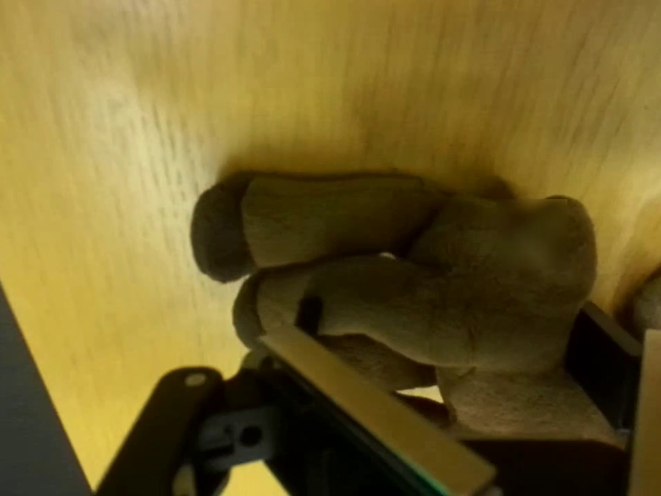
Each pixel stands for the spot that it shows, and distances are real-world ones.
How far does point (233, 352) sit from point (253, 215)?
9.3 cm

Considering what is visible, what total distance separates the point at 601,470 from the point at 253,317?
10.6 centimetres

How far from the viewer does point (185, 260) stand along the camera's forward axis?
196mm

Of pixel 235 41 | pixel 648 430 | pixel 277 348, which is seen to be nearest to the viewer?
pixel 648 430

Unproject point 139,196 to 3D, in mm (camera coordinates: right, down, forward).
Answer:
(-67, -18, 180)

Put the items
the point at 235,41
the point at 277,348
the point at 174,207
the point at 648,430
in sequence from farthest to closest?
the point at 174,207
the point at 235,41
the point at 277,348
the point at 648,430

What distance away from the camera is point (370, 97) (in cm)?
15.2

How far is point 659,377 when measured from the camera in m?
0.104

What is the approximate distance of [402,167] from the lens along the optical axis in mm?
165

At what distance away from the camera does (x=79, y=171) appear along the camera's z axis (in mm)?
175

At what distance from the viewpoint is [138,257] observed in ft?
0.647

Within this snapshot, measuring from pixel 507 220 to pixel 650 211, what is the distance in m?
0.068

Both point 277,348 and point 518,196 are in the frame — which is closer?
point 277,348

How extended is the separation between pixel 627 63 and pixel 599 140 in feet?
0.077

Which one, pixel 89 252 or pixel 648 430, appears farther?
pixel 89 252

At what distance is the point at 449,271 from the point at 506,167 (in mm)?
46

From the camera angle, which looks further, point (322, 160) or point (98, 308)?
point (98, 308)

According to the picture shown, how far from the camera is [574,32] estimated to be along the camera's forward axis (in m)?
0.137

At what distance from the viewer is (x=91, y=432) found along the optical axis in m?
0.274

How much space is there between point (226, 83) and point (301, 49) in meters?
0.025

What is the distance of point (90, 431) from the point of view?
27.3 cm

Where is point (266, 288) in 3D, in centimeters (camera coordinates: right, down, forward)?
(-2.0, 1.2, 15.7)

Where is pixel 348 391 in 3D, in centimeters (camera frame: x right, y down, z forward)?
(0.3, 2.8, 9.7)
